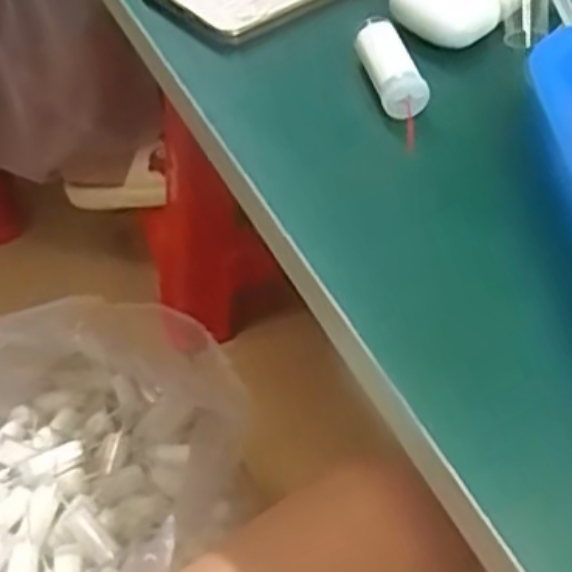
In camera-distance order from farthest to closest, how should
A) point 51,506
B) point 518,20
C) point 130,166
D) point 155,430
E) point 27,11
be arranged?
point 130,166 > point 27,11 > point 155,430 > point 51,506 > point 518,20

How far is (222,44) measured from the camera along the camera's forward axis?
1.405ft

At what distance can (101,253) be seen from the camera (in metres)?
1.28

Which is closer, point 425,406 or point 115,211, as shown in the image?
point 425,406

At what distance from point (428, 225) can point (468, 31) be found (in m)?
0.13

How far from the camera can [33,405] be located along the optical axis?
0.77 meters

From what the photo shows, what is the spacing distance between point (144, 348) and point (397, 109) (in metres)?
0.38

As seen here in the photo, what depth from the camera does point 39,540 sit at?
0.66 meters

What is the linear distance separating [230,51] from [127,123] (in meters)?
0.69

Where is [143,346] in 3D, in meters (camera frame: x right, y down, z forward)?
(-0.112, 0.047, 0.711)

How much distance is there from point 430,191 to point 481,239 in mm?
35

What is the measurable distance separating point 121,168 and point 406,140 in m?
0.80

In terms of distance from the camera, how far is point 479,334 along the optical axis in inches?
13.27

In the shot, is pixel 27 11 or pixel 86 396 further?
pixel 27 11

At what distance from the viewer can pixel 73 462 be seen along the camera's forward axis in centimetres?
69.7

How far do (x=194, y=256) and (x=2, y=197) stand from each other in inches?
10.74

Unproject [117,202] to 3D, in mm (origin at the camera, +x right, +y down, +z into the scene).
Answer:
(-222, -111, 1185)

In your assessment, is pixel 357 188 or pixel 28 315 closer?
pixel 357 188

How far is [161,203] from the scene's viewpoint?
1182 millimetres

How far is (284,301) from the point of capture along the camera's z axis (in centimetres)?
120.8

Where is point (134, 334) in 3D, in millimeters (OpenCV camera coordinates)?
(-117, 37, 697)

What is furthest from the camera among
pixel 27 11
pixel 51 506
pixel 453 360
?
pixel 27 11

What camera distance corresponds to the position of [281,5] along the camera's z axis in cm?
44.7
